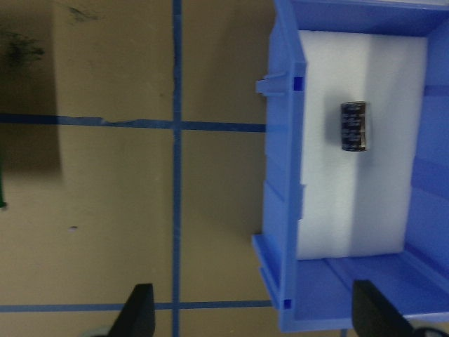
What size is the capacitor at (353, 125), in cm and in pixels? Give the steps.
Physical size ≈ 5.5 cm
Opposite edges: (353, 102), (354, 151)
Size in pixels = √((354 − 353)² + (151 − 102)²) = 49 px
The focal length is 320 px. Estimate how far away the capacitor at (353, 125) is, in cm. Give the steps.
Depth = focal length × physical size / size in pixels = 320 × 5.5 / 49 = 35.9 cm
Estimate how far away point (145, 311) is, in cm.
13.0
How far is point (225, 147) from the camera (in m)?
0.388
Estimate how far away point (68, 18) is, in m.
0.339
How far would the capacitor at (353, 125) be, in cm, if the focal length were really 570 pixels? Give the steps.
Depth = focal length × physical size / size in pixels = 570 × 5.5 / 49 = 64.0 cm
